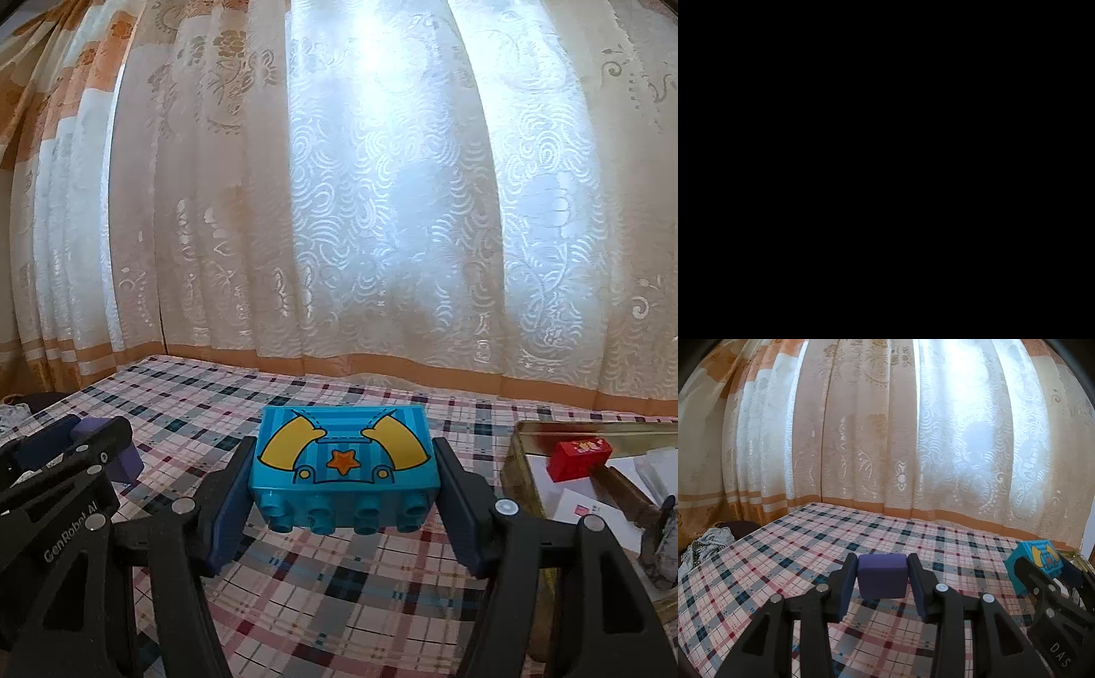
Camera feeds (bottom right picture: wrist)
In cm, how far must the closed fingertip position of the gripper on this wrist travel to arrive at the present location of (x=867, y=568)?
2.9

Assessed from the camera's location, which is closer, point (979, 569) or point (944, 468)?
point (979, 569)

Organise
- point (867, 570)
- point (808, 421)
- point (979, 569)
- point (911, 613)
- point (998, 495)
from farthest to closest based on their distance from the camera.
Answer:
point (808, 421), point (998, 495), point (979, 569), point (911, 613), point (867, 570)

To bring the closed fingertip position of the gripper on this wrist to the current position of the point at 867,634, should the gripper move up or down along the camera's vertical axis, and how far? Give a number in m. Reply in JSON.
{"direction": "down", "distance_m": 0.097}

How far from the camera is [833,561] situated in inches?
10.39

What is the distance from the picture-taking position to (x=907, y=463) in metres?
0.39

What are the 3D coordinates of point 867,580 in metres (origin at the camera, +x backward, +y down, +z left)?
(-0.104, 0.044, 0.010)

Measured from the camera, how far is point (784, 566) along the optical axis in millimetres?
229

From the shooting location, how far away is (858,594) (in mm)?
202

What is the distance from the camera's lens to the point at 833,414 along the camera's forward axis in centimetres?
39.8

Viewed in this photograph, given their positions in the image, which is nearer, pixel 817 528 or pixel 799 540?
pixel 799 540

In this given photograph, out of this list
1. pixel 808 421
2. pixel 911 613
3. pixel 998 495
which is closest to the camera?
pixel 911 613

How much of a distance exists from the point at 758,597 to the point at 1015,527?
0.62m

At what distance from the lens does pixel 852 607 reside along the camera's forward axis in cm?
17.9

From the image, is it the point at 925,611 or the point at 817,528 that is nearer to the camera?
the point at 925,611

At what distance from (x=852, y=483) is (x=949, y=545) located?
329 millimetres

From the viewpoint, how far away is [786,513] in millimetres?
594

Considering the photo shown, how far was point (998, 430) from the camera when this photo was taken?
0.27 meters

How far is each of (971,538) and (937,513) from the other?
0.12 metres

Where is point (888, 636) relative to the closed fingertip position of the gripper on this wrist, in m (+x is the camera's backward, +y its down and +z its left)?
(-0.013, 0.099, -0.008)

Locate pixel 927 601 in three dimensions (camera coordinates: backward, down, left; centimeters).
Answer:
(-6.9, 4.2, -2.3)

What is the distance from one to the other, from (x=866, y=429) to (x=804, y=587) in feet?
1.34

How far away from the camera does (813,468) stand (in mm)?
484

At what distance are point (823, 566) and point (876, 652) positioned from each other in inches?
6.63

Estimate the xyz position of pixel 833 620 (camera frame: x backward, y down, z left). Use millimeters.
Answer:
(-63, 50, 24)

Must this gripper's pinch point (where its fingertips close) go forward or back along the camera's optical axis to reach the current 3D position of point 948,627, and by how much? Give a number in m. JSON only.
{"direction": "back", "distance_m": 0.082}

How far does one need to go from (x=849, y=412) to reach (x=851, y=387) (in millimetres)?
86
